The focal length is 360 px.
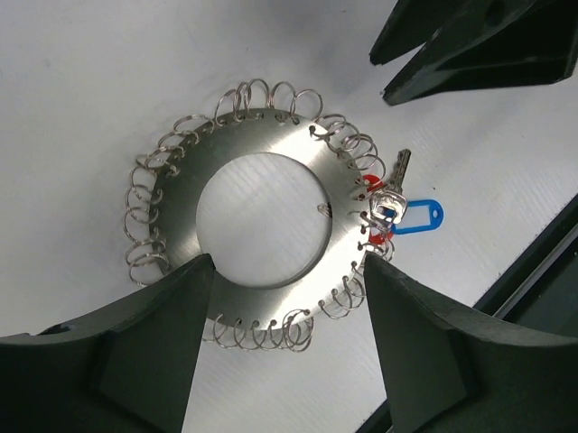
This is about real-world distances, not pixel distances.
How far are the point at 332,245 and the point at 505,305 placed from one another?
16.1 centimetres

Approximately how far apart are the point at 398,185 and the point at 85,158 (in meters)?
0.20

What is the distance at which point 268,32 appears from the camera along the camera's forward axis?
8.44 inches

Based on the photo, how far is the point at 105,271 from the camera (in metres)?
0.20

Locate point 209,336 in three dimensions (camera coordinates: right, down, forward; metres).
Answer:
(-0.051, 0.071, 0.221)

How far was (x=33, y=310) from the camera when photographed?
7.71 inches

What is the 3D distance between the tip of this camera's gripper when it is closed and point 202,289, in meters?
0.04

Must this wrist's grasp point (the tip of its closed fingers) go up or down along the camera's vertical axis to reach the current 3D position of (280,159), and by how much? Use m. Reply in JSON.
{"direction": "up", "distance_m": 0.057}

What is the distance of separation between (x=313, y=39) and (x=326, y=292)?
0.16 metres

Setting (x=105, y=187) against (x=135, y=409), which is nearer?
(x=135, y=409)

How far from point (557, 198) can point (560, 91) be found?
0.272 ft

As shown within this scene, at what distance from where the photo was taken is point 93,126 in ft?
0.64

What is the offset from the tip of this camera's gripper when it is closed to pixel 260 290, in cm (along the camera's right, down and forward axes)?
(-1.8, 2.6, 7.6)

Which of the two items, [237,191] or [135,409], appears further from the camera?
[237,191]

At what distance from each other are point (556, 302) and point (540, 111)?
155mm

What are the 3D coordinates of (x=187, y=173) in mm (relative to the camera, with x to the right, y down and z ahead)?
(-61, -29, 209)

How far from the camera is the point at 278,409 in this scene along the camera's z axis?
237 millimetres

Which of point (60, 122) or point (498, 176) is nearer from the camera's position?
point (60, 122)

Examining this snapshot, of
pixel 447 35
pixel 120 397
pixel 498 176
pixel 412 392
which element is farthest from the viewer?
pixel 498 176

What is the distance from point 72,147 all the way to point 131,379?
164mm

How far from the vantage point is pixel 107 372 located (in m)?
0.07

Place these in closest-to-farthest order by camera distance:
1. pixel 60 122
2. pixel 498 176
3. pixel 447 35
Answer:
pixel 447 35 < pixel 60 122 < pixel 498 176

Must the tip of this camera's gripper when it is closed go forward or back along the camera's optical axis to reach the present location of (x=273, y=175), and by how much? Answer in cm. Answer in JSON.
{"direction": "forward", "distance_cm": 7.3}

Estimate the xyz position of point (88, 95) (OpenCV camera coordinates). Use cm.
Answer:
(-11.1, -7.0, 19.3)

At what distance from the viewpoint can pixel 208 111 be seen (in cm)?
21.0

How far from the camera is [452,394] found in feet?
0.23

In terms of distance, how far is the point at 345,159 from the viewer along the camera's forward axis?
0.23 metres
